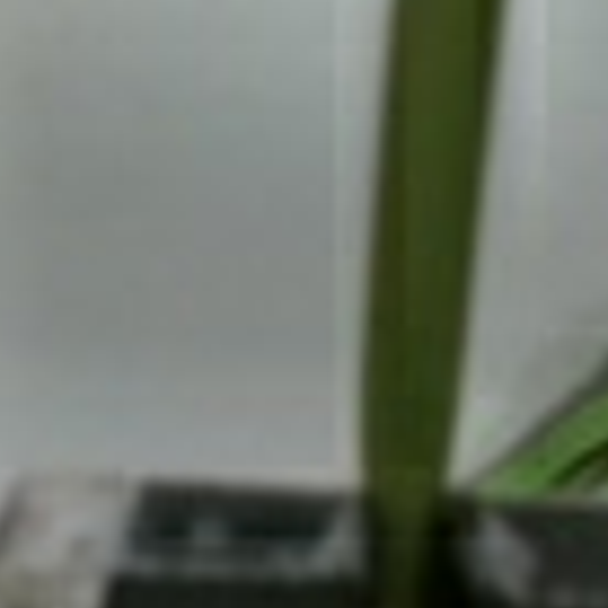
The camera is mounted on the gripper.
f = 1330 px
**What depth would a depth sensor at the camera report for the spot at pixel (268, 127), in cm?**
22.6

**How far is the spot at pixel (321, 118) from me, looking through this camera, in cm?**
22.6

**Report the point-to-point distance between the spot at pixel (321, 118) and the spot at pixel (365, 30). Report lengths in cm.**
1.6

**Compute the norm of the vector from the spot at pixel (145, 453) to the spot at pixel (268, 127). Report lengths in cm.**
6.3

**i need the depth for the spot at pixel (48, 400)
Report lengths in cm.**
23.9

**Estimate how far from the lens the spot at pixel (365, 30) is. Report lengths in cm.**
22.2

**how far away is the spot at pixel (145, 453) from the camera in this shot
Report lengths in cm.**
24.2

**How far off is the spot at pixel (207, 224) from whoever took this picture, in cm?**
23.1

